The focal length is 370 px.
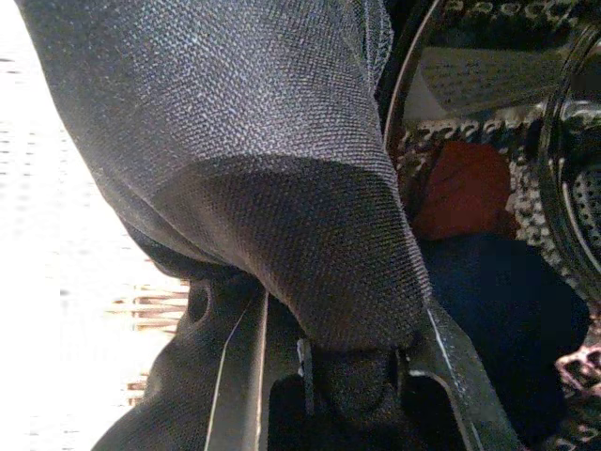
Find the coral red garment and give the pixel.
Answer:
(461, 188)

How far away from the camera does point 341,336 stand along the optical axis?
0.225 ft

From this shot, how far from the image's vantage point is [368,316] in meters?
0.069

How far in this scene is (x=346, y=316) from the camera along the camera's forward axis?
68 mm

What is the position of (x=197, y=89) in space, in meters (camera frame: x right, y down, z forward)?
(-0.018, -0.023, 0.064)

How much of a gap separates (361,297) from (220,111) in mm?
42

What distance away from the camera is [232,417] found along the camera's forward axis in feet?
0.202

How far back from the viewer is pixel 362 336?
0.069 m

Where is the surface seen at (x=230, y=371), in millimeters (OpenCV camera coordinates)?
(-13, 27, 68)

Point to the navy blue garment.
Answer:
(499, 292)

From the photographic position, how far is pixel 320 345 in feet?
0.229

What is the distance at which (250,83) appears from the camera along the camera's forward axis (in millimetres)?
64

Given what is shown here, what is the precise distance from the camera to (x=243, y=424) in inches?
2.38
